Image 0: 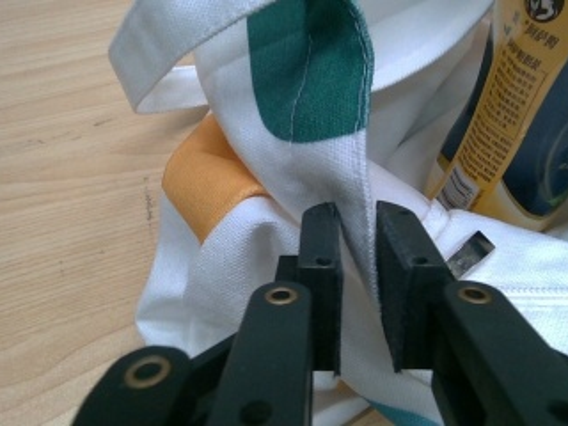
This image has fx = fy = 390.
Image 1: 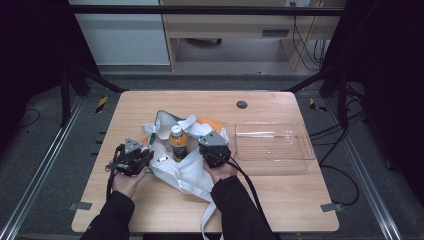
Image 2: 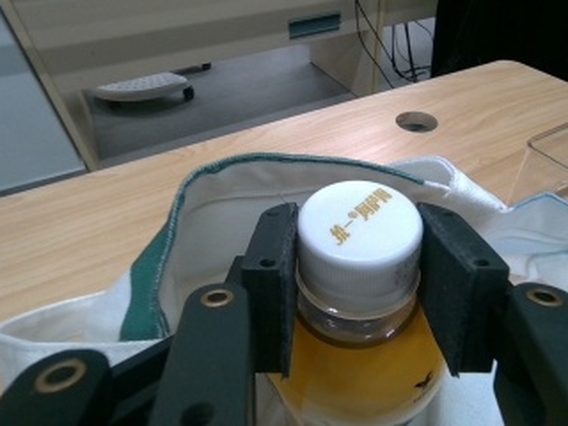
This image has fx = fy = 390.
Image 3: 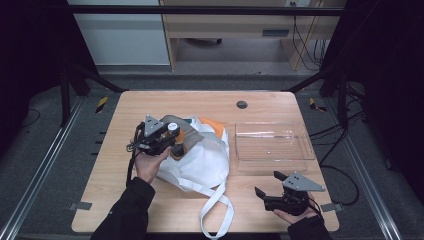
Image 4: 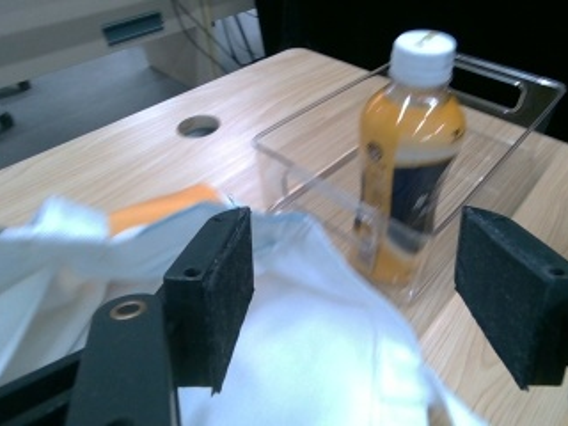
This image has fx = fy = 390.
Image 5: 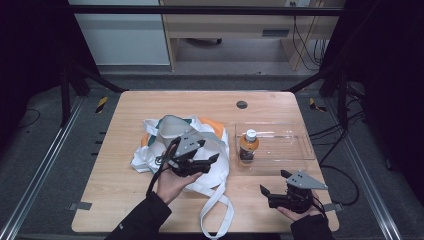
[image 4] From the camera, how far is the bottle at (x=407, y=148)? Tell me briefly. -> 7.8 inches.
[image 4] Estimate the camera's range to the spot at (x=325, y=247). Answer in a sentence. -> I'd say 8.4 inches.
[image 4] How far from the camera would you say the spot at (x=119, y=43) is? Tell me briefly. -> About 54.4 inches from the camera.
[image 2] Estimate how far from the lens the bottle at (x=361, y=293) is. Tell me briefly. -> About 3.2 inches.
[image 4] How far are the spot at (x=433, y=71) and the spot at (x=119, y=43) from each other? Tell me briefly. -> About 57.3 inches, straight-line.
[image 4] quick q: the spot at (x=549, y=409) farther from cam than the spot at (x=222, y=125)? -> no
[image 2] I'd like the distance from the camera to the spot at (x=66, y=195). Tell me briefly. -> Depth: 15.4 inches.
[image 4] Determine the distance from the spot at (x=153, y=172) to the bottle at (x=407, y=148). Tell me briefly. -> roughly 11.3 inches
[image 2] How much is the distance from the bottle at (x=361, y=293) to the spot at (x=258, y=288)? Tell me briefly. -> Looks like 0.9 inches.
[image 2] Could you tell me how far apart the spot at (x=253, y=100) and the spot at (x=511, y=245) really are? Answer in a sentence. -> The distance is about 68.5 inches.
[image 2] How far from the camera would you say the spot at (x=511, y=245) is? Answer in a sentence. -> The camera is 7.9 inches from the spot at (x=511, y=245).
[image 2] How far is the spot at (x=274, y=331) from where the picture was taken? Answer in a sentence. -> The spot at (x=274, y=331) sits about 2.9 inches away.
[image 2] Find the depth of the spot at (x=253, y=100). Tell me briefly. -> Maybe 72.0 inches.
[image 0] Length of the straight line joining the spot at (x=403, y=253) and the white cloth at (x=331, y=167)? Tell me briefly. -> roughly 1.0 inches
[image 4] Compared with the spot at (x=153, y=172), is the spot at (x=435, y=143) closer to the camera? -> yes
